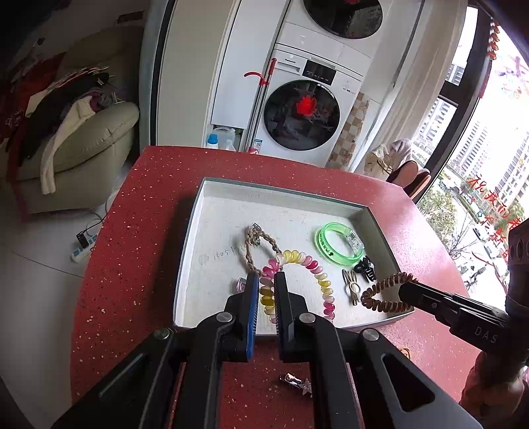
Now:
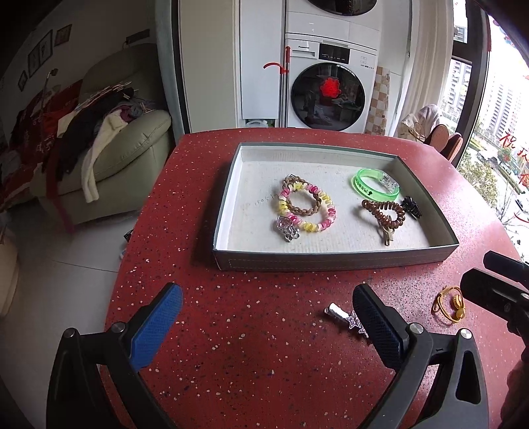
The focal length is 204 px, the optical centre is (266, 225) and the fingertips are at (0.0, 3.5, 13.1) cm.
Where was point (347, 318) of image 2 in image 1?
[300, 385]
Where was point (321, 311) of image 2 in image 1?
[276, 378]
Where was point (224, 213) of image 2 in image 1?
[182, 271]
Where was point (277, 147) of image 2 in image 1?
[243, 186]
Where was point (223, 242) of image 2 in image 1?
[181, 307]
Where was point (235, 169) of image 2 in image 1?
[197, 209]
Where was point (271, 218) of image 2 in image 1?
[230, 277]
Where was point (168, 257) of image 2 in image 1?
[124, 311]
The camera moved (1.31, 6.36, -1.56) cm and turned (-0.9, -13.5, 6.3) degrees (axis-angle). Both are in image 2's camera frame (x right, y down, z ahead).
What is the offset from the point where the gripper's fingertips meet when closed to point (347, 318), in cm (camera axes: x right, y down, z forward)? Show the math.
Same point in image 1: (300, 385)
Lens distortion: too large to triangulate
Depth ≈ 15.2 cm
Right of the camera ≈ 6.9 cm
Down from the camera ≈ 7.9 cm
From the fingertips = (right, down, depth) − fingertips = (6.9, 7.9, 15.2) − (0.0, 3.5, 13.1) = (6.9, 4.4, 2.1) cm
Would closing now pinch that exact spot? no
